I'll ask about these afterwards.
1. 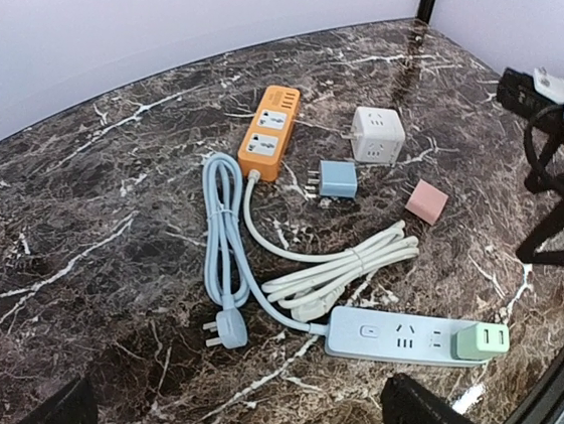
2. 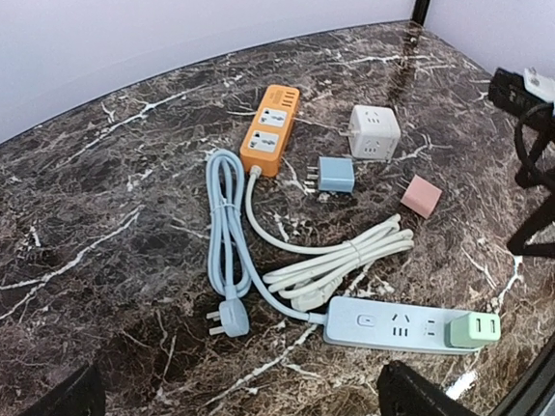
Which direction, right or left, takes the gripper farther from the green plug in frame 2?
left
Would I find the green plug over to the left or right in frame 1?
right
